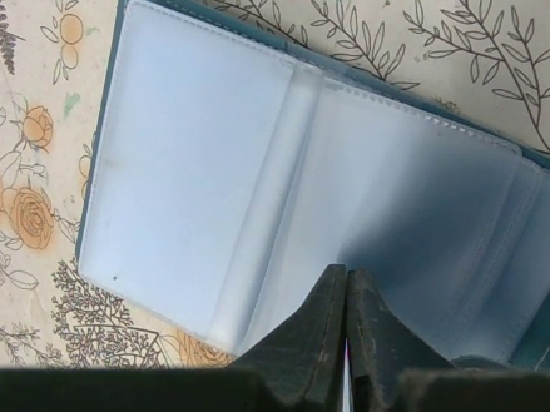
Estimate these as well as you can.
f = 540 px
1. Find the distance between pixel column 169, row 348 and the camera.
~20.8 cm
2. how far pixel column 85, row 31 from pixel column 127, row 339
~11.7 cm
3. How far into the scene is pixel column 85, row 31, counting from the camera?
~20.7 cm
